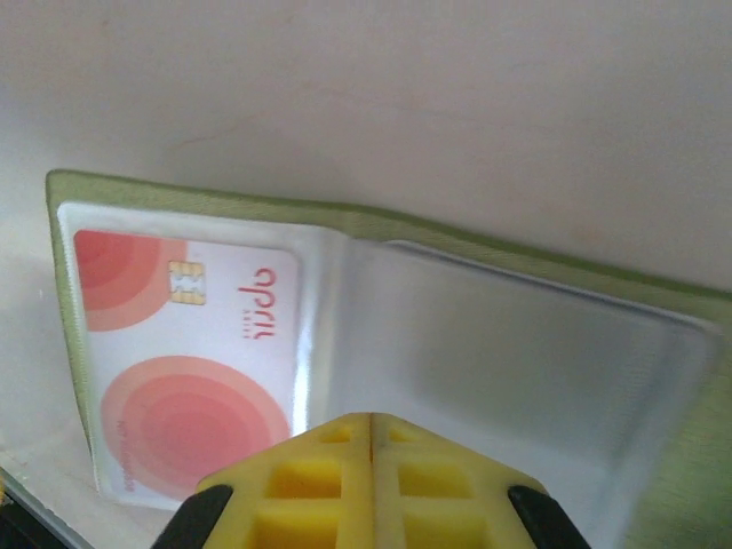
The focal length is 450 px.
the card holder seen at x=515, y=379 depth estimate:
0.11 m
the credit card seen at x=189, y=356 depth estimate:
0.12 m
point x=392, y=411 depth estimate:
0.13 m
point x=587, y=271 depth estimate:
0.09 m
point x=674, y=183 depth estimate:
0.08 m
